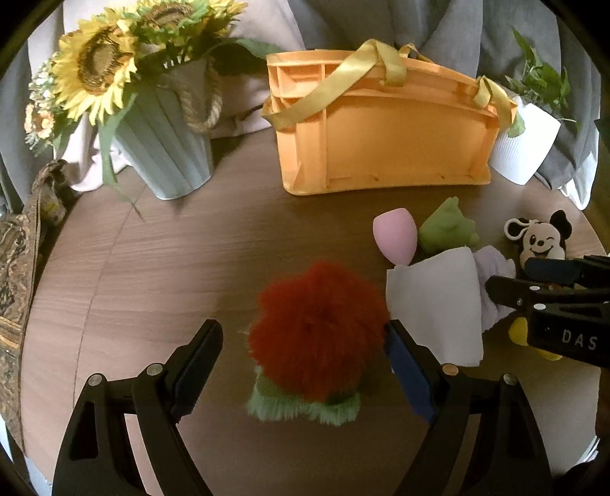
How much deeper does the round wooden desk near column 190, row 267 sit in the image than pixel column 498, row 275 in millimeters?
79 mm
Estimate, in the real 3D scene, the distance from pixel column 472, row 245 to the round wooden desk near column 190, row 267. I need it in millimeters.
262 mm
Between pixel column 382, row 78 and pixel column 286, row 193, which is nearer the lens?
Pixel column 382, row 78
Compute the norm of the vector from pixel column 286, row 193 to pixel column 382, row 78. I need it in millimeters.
158 mm
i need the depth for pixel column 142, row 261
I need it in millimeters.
213 mm
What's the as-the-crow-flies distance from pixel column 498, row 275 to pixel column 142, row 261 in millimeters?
326 mm
